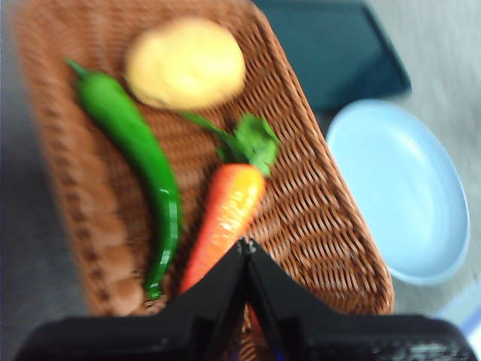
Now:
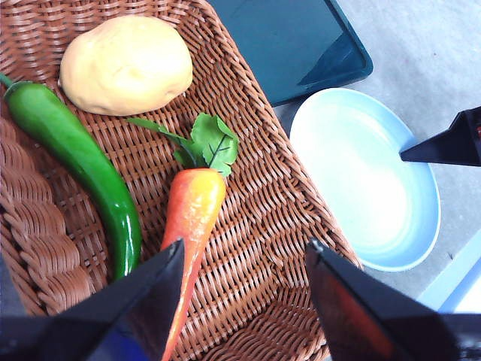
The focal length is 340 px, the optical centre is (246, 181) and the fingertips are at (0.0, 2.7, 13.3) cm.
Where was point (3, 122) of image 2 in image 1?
[72, 106]
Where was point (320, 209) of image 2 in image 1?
[353, 214]
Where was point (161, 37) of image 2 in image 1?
[219, 41]
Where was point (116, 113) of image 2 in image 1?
[172, 107]
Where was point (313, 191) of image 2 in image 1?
[347, 196]
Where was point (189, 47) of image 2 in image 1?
[241, 51]
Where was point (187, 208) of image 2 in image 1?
[227, 200]
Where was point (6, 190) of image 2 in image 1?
[76, 166]
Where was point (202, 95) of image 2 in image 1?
[247, 98]
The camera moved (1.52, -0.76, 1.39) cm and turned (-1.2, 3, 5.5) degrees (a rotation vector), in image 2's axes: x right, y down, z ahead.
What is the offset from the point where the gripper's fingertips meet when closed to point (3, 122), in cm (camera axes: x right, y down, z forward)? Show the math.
Match in image 1: (72, 106)
Lens distortion: small
Without the rotation = (72, 106) rotated by (1.2, -3, -5.5) degrees = (41, 115)
Parallax in x = 41 - 3 = 38 px
Pixels from centre = 41 - 246 = -205 px
Depth = (focal length * move right - pixels from centre * move ahead) / parallax = (340 * 1.52 - (-205) * 1.39) / 38 = (516.8 - (-284.95)) / 38 = 801.75 / 38 = 21.1 cm
Right of the camera = (x - centre x) * depth / focal length = (3 - 246) * 21.1 / 340 = -15.1 cm
Down from the camera = (y - centre y) * depth / focal length = (122 - 181) * 21.1 / 340 = -3.7 cm
Offset = (right, down, depth) - fingertips = (-15.1, -3.7, 21.1) - (0.0, 2.7, 13.3) = (-15.1, -6.4, 7.8) cm
If I closed now, would that point be between the fingertips? no
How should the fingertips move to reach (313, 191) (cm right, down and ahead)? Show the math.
Match in image 1: (347, 196)
Lens distortion: small
Without the rotation = (347, 196) rotated by (1.2, -3, -5.5) degrees = (329, 180)
Parallax in x = 329 - 313 = 16 px
Pixels from centre = 329 - 246 = 83 px
Depth = (focal length * move right - pixels from centre * move ahead) / parallax = (340 * 1.52 - 83 * 1.39) / 16 = (516.8 - 115.37) / 16 = 401.43 / 16 = 25.1 cm
Right of the camera = (x - centre x) * depth / focal length = (313 - 246) * 25.1 / 340 = 4.9 cm
Down from the camera = (y - centre y) * depth / focal length = (191 - 181) * 25.1 / 340 = 0.7 cm
Offset = (right, down, depth) - fingertips = (4.9, 0.7, 25.1) - (0.0, 2.7, 13.3) = (4.9, -2.0, 11.8) cm
If I closed now, would that point be between the fingertips? no
